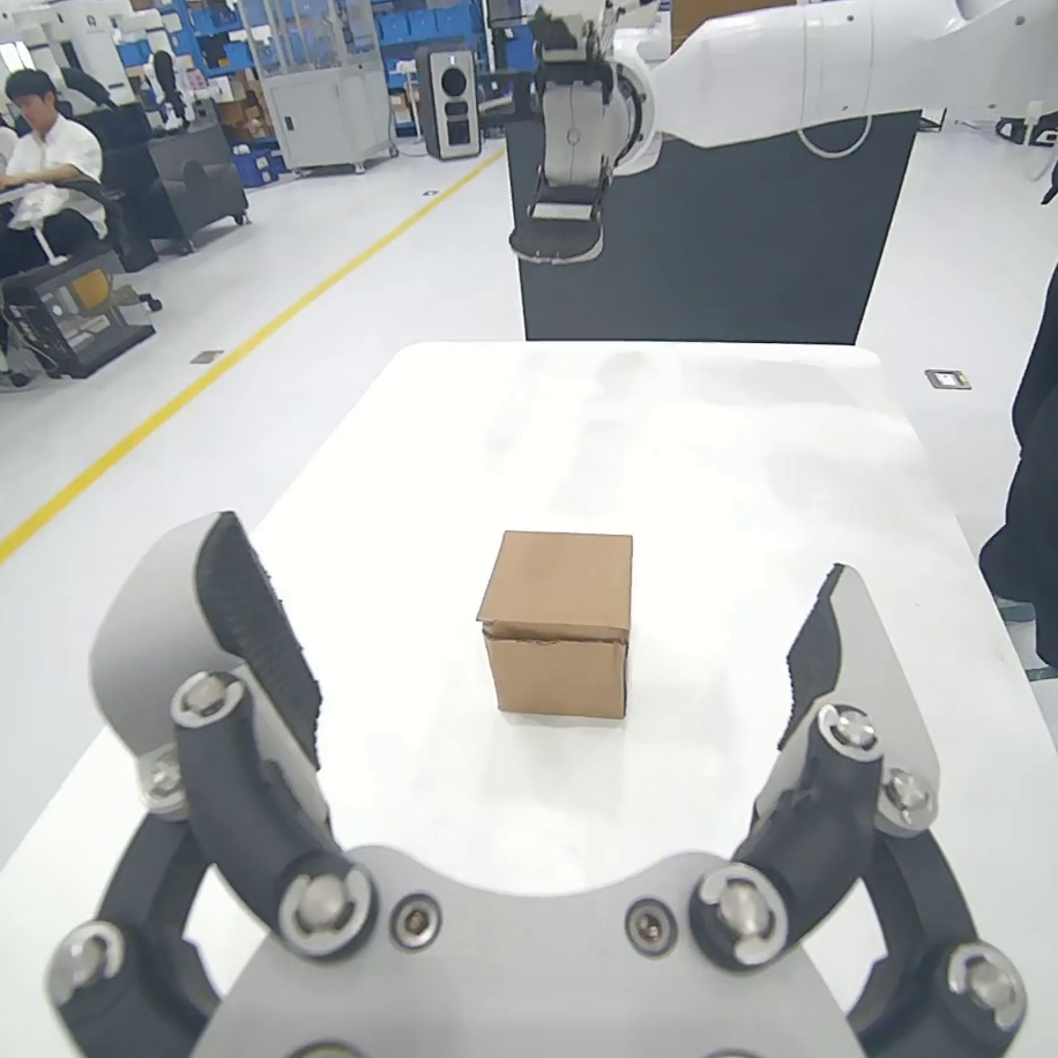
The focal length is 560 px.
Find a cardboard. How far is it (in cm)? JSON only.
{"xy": [557, 601], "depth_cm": 30.2}
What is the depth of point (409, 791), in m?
0.321
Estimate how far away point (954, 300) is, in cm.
224.1
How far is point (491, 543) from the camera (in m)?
0.465
